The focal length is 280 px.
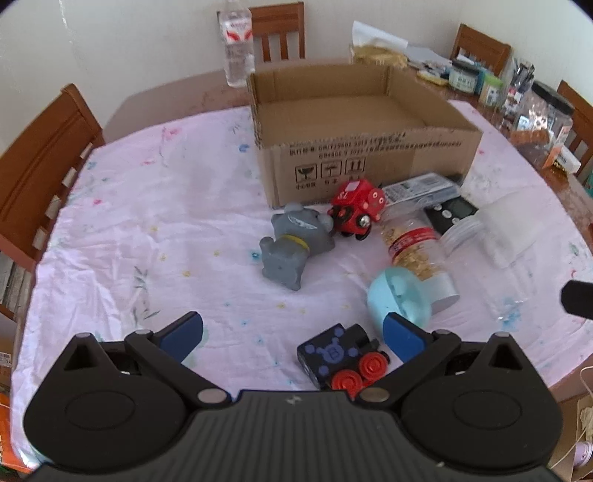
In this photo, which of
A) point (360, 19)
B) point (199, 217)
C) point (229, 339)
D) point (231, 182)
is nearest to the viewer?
point (229, 339)

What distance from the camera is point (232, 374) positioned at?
7.45 inches

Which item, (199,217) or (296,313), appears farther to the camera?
(199,217)

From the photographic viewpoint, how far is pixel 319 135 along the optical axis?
0.342 meters

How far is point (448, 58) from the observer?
1.183 meters

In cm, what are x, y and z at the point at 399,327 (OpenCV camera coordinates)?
(4.9, 3.6, 11.7)

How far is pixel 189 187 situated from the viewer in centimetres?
30.8

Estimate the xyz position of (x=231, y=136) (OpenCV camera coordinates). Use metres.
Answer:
(-0.090, -0.163, 0.372)

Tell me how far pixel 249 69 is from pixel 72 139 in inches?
16.15

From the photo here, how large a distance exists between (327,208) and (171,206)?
17.4 cm

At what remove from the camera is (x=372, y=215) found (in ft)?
0.737

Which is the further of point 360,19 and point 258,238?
point 360,19

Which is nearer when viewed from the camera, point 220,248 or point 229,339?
point 229,339

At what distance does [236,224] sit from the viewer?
0.893 ft

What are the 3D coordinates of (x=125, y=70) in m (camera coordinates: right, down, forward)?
(-0.818, -0.872, 0.951)

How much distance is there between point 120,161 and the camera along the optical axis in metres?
0.362

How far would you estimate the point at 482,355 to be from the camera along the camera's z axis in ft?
0.226

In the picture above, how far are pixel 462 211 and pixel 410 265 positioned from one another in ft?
0.420

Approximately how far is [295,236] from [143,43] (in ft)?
4.422

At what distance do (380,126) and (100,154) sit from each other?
0.473 meters

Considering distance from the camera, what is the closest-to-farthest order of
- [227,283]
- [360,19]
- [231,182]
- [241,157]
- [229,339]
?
[229,339]
[227,283]
[231,182]
[241,157]
[360,19]

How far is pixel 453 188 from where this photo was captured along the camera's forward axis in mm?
232

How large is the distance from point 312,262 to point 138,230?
0.635 feet
